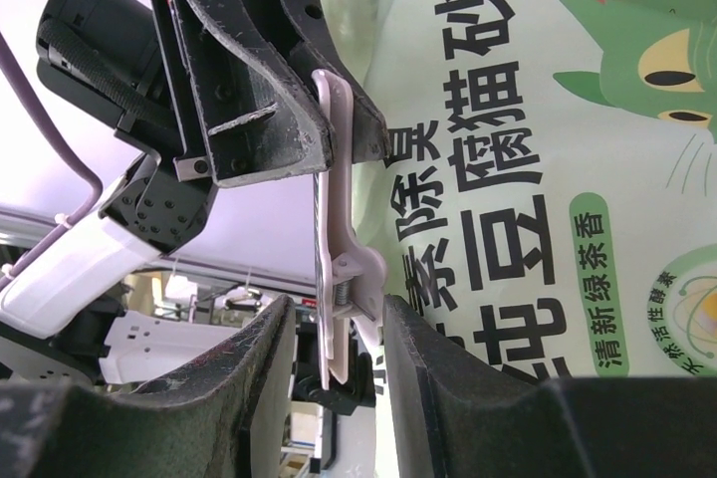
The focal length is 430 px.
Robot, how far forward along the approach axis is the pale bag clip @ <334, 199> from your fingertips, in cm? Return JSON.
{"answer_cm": 1.8}
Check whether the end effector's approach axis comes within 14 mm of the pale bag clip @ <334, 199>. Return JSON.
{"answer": false}
